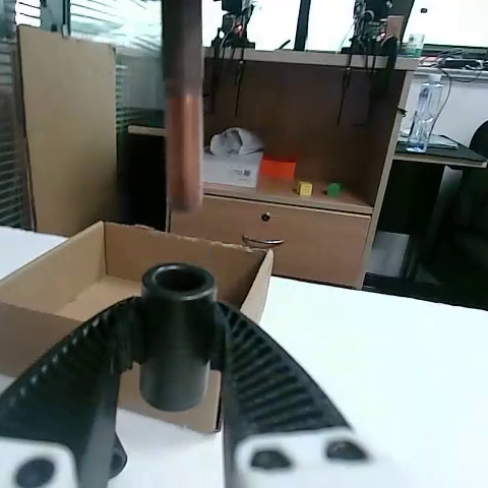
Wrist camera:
(1) What would the upright sleeve @ (177,351) measure tip to tip, in mm? Roughly is fine. Digits only.
Solution: 42
(2) How far does the upright sleeve @ (177,351) lie from the point of view of this shot, in mm? Roughly is fine. Digits only.
Solution: 122
(3) Give me the width of the upright sleeve @ (177,351), please. Report lengths in mm. Roughly is fine. Digits only.
Solution: 19
(4) Estimate how far from the lens the box @ (31,318) is. Report lengths in mm. Roughly is fine. Digits only.
Solution: 260
(5) Let me know the depth of the bolt @ (184,102). Report lengths in mm. Roughly is fine. Digits only.
Solution: 111
